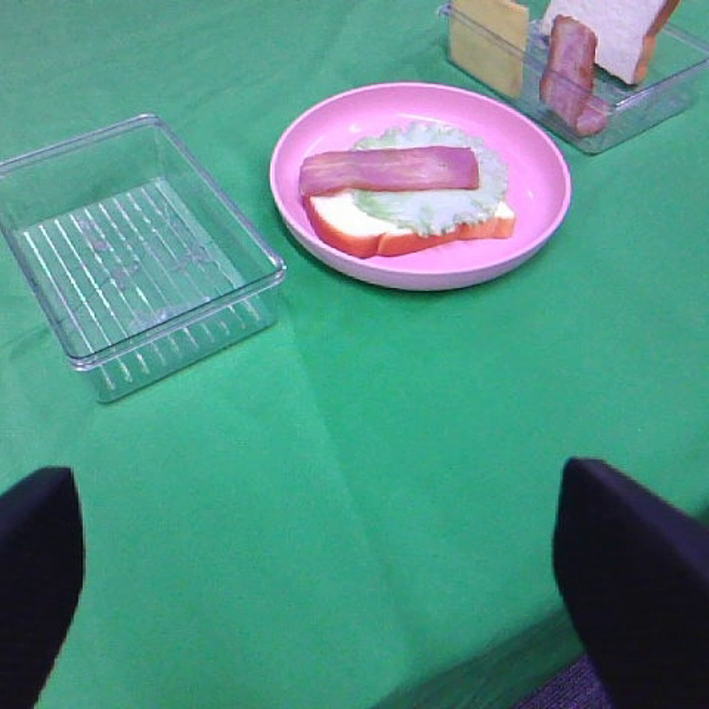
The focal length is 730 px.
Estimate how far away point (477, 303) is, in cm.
47.8
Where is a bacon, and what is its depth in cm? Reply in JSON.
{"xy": [435, 166], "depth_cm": 51.4}
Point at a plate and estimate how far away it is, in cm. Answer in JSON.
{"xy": [364, 111], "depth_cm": 57.9}
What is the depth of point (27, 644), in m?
0.100
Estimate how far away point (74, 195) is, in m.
0.531
